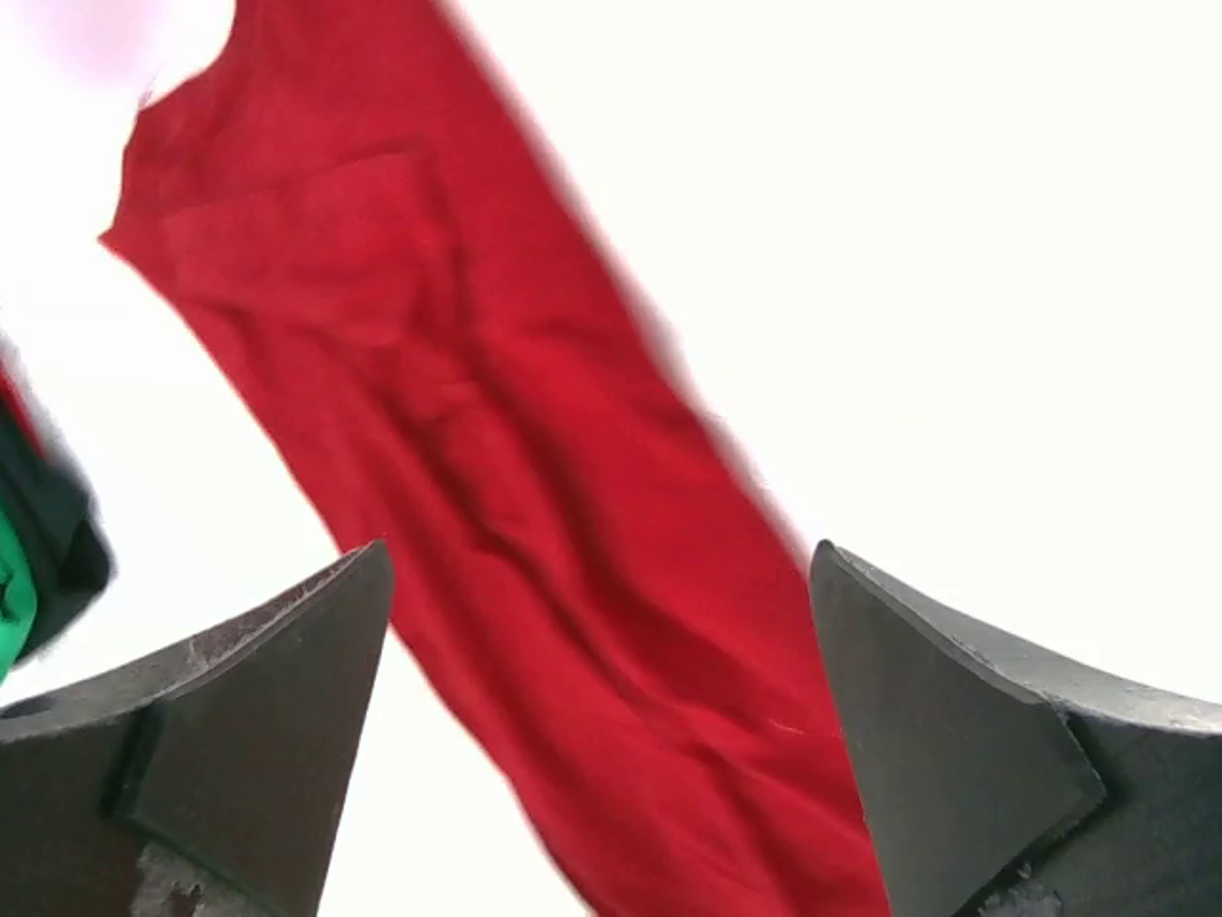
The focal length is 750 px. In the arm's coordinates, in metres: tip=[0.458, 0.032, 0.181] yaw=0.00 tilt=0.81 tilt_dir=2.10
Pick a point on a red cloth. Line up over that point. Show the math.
Red cloth: pixel (340, 209)
Spot straight below the gripper: (801, 440)
Error right in the picture ≈ -0.230 m
Error up in the picture ≈ 0.102 m
Picture right, in the arm's axes = (cos(yaw), sin(yaw)) = (cos(0.00), sin(0.00)) = (1.000, 0.000)
Picture up, in the arm's axes = (-sin(yaw), cos(yaw)) = (0.000, 1.000)
Move = error right × picture right + error up × picture up = -0.230 × (1.000, 0.000) + 0.102 × (0.000, 1.000) = (-0.230, 0.102) m
Goal = tip + move = (0.458, 0.032) + (-0.230, 0.102) = (0.228, 0.134) m
Length of the move = √((-0.230)² + 0.102²) = 0.252 m
Lined up already (within 0.02 m)? 0.252 ≥ 0.02, so no
